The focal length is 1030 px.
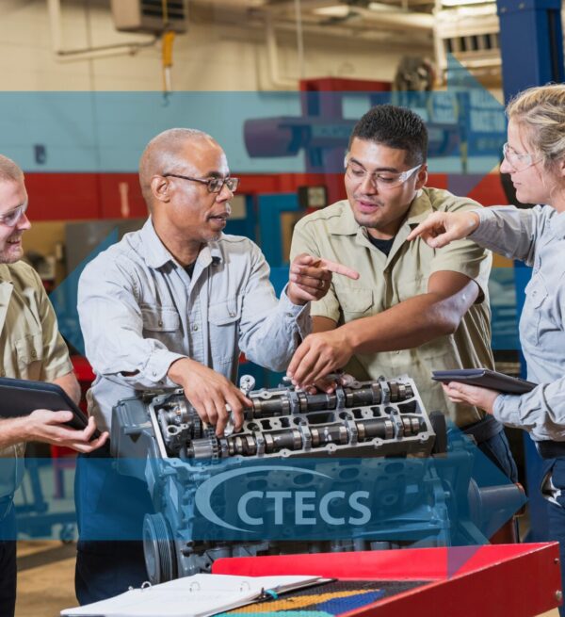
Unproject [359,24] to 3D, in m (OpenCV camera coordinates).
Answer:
(0.76, -2.81, 10.23)

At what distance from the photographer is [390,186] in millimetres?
2271

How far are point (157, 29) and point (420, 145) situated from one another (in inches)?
242

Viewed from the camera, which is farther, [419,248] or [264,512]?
[419,248]

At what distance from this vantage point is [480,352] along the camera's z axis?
2.52 m

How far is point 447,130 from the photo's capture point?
226 inches

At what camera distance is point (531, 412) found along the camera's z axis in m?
1.90

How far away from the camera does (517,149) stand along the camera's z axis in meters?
2.00

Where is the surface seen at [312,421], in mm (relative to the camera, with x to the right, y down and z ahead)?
(57, 217, 1977)

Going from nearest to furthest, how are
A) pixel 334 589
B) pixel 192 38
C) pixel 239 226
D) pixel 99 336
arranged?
pixel 334 589, pixel 99 336, pixel 239 226, pixel 192 38

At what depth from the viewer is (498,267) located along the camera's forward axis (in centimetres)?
411

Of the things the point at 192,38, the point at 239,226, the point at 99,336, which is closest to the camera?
the point at 99,336

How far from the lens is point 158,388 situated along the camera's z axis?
2039 millimetres

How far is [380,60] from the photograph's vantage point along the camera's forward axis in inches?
418

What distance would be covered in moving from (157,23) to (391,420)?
21.6 feet

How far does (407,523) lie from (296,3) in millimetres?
8128

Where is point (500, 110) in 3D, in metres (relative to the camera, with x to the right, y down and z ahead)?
(1.10, -1.00, 5.21)

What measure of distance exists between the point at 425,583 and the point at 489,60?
260 inches

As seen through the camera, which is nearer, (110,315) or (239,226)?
(110,315)

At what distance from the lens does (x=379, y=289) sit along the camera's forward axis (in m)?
2.40

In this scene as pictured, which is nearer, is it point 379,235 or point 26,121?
point 379,235

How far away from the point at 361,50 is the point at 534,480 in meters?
7.46

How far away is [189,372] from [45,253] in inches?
214
